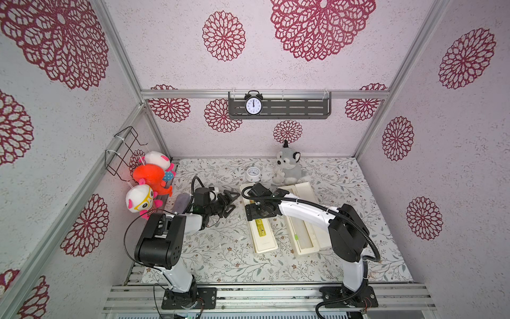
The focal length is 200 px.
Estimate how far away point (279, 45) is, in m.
0.805
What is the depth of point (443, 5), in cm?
69.0
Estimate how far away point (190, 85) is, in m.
0.933
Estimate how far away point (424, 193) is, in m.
0.789
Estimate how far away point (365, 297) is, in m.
0.753
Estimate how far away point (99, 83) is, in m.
0.718
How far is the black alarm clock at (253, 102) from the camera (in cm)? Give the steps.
Physical size ≈ 12.3 cm
Edge pixels: (253, 89), (253, 115)
Size in pixels = 115 − 89 = 26 px
Distance from the camera = focal length × physical size / size in pixels = 200 × 12.3 / 26 = 94.6 cm
